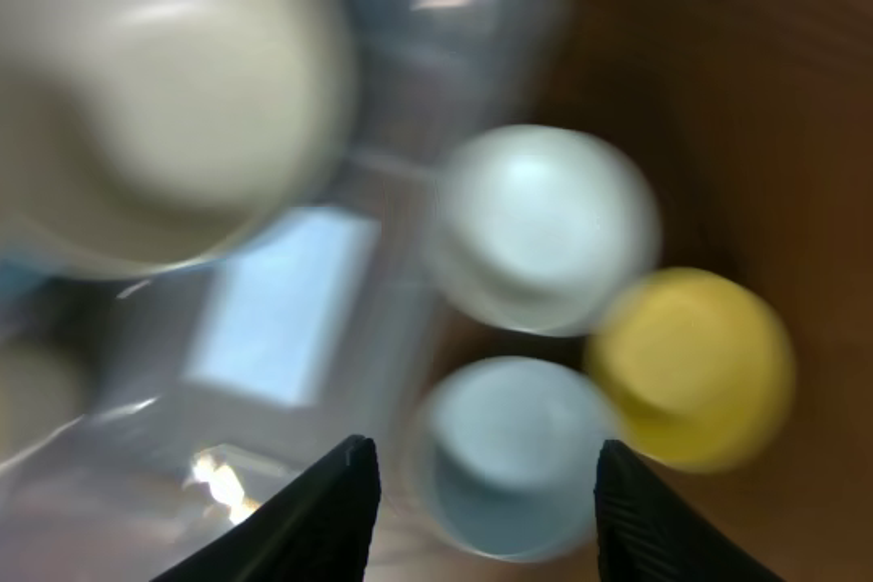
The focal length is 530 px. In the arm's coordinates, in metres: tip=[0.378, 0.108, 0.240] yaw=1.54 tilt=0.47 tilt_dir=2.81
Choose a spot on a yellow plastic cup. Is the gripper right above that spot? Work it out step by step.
Yellow plastic cup: at (687, 354)
Spot straight below the gripper: (425, 348)
Error right in the image ≈ 0.183 m
Error up in the image ≈ -0.006 m
Image right, in the arm's axes = (cos(yaw), sin(yaw)) = (cos(1.54), sin(1.54)) = (0.031, 1.000)
Image up, in the arm's axes = (-sin(yaw), cos(yaw)) = (-1.000, 0.031)
Move = error right × image right + error up × image up = 0.183 × (0.031, 1.000) + (-0.006) × (-1.000, 0.031) = (0.012, 0.183) m
Target = tip + move = (0.378, 0.108) + (0.012, 0.183) = (0.390, 0.291) m
Length of the move = √(0.012² + 0.183²) = 0.183 m
Lined up (within 0.02 m)? 0.183 ≥ 0.02, so no
